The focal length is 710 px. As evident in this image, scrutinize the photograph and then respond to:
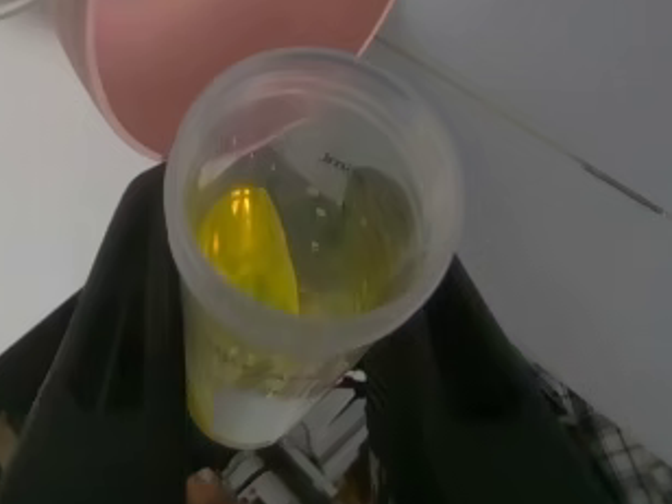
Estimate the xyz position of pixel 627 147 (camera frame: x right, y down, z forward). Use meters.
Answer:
(0.145, -0.054, 0.387)

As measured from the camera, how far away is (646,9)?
1.043 feet

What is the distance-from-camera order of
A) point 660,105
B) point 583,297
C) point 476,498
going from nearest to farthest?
point 476,498 < point 660,105 < point 583,297

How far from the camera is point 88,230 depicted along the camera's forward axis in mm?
352

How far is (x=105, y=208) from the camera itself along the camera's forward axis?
13.83 inches

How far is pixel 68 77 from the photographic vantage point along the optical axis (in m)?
0.279

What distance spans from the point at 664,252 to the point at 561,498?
1.255 ft

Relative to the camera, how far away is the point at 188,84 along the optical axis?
28.2cm

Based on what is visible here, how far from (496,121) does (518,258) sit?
125mm

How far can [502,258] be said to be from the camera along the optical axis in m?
0.548

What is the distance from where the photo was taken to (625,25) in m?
0.331

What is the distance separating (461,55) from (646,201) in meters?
0.126

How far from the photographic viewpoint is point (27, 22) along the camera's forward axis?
0.811ft

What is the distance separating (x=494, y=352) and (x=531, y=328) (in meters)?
0.521

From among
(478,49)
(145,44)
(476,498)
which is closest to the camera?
(476,498)

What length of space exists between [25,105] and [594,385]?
463 millimetres

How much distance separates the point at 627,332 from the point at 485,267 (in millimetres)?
111

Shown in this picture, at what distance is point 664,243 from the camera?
1.375 ft

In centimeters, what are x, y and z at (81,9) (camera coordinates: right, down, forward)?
(-6.9, -6.6, 18.2)

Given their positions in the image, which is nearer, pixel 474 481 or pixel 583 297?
pixel 474 481

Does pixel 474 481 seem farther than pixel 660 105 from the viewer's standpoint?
No

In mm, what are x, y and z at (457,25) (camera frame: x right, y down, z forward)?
(66, -127, 408)

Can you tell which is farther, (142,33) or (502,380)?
(142,33)
